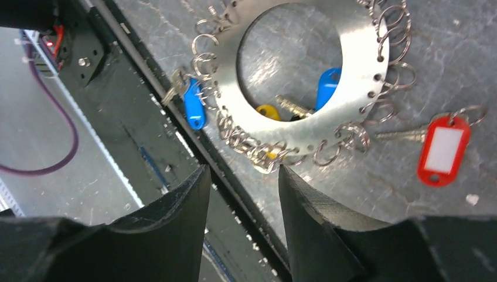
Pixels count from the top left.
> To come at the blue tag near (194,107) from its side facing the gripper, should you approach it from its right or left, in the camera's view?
Right
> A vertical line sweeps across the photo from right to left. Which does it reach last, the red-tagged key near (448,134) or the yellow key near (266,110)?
The yellow key
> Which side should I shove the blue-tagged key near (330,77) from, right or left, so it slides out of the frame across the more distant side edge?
Right
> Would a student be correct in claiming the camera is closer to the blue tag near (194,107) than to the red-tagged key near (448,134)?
No
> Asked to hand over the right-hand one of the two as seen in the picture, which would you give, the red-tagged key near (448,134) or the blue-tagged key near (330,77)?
The red-tagged key
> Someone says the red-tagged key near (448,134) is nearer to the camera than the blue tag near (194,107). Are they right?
Yes
